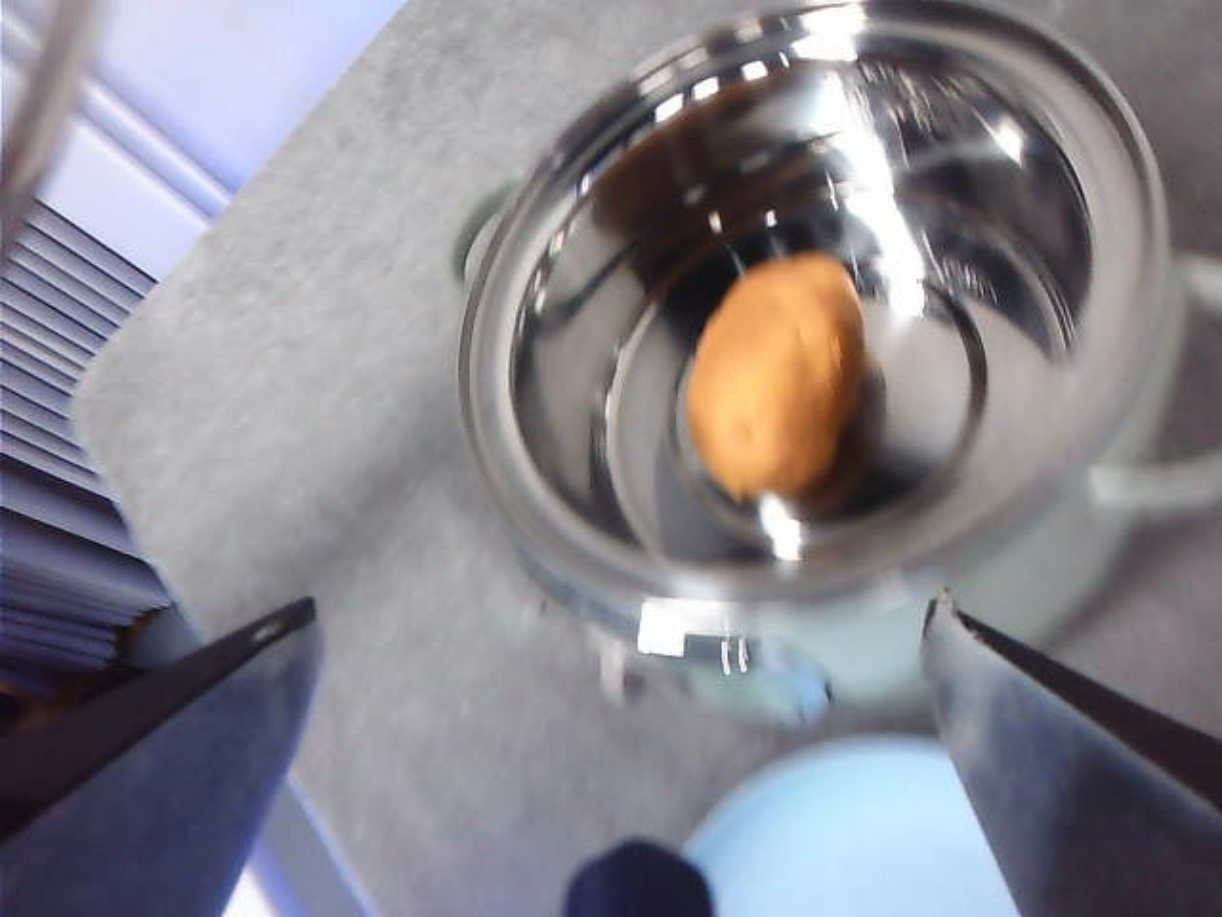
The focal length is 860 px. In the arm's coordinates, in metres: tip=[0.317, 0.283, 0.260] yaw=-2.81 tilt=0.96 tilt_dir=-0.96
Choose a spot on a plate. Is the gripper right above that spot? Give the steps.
Plate: pixel (860, 841)
Where the gripper would land: (852, 827)
Gap right in the image ≈ 0.002 m
Gap up in the image ≈ -0.005 m
Image right, in the arm's axes = (cos(yaw), sin(yaw)) = (cos(-2.81), sin(-2.81)) = (-0.946, -0.326)
Image up, in the arm's axes = (-sin(yaw), cos(yaw)) = (0.326, -0.946)
Move = gap right × image right + gap up × image up = 0.002 × (-0.946, -0.326) + (-0.005) × (0.326, -0.946) = (-0.004, 0.004) m
Target = tip + move = (0.317, 0.283) + (-0.004, 0.004) = (0.313, 0.287) m
Distance to move = √((-0.004)² + 0.004²) = 0.006 m
Lined up (within 0.02 m)? 0.006 < 0.02, so yes
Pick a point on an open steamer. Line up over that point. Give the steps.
Open steamer: pixel (575, 554)
Where the gripper would land: (852, 827)
Gap right in the image ≈ -0.060 m
Gap up in the image ≈ 0.067 m
Image right, in the arm's axes = (cos(yaw), sin(yaw)) = (cos(-2.81), sin(-2.81)) = (-0.946, -0.326)
Image up, in the arm's axes = (-sin(yaw), cos(yaw)) = (0.326, -0.946)
Move = gap right × image right + gap up × image up = -0.060 × (-0.946, -0.326) + 0.067 × (0.326, -0.946) = (0.079, -0.044) m
Target = tip + move = (0.317, 0.283) + (0.079, -0.044) = (0.396, 0.239) m
Distance to move = √(0.079² + (-0.044)²) = 0.090 m
Lined up before moving (within 0.02 m)? 0.090 ≥ 0.02, so no
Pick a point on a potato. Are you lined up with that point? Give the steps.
Potato: pixel (774, 375)
Where the gripper would land: (852, 827)
Gap right in the image ≈ 0.005 m, after correcting for the viewing angle (in raw pixels, the point is left of the landing spot)
Gap up in the image ≈ 0.134 m
Image right, in the arm's axes = (cos(yaw), sin(yaw)) = (cos(-2.81), sin(-2.81)) = (-0.946, -0.326)
Image up, in the arm's axes = (-sin(yaw), cos(yaw)) = (0.326, -0.946)
Move = gap right × image right + gap up × image up = 0.005 × (-0.946, -0.326) + 0.134 × (0.326, -0.946) = (0.039, -0.128) m
Target = tip + move = (0.317, 0.283) + (0.039, -0.128) = (0.356, 0.155) m
Distance to move = √(0.039² + (-0.128)²) = 0.134 m
Lined up (within 0.02 m)? 0.134 ≥ 0.02, so no
